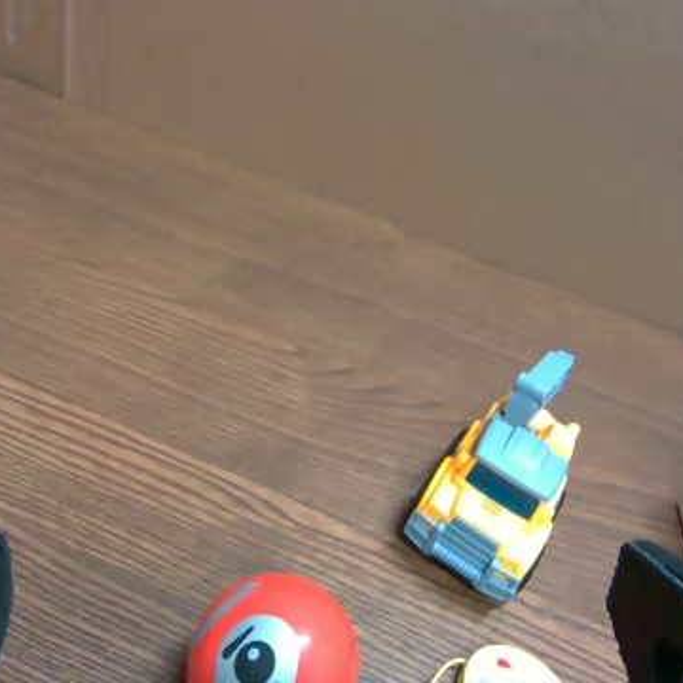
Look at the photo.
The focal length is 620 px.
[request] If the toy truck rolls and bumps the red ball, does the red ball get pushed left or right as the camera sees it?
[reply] Left.
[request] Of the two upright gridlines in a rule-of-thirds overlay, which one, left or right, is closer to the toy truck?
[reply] Right.
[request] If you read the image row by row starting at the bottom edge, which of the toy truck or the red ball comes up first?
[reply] The red ball.
